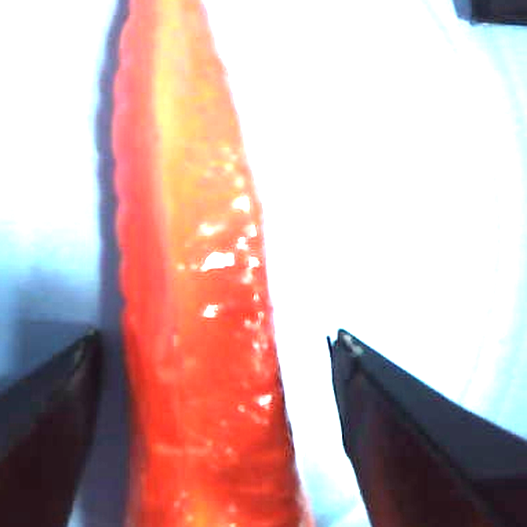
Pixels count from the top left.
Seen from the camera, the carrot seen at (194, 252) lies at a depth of 12 cm.
